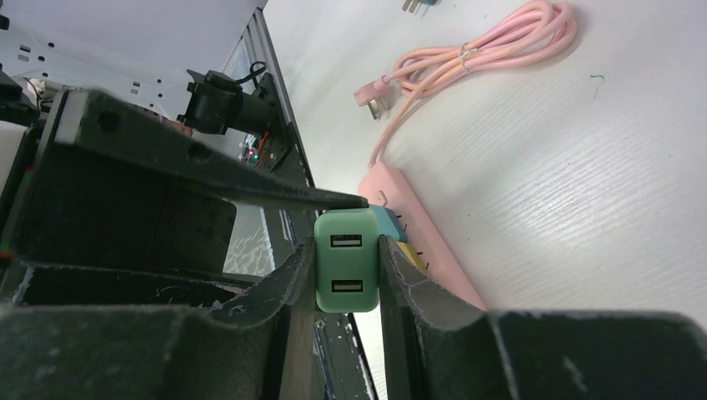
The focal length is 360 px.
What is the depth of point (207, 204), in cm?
17.9
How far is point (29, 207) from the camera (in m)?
0.114
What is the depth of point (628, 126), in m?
0.234
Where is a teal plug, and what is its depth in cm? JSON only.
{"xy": [347, 235], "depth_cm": 14.0}
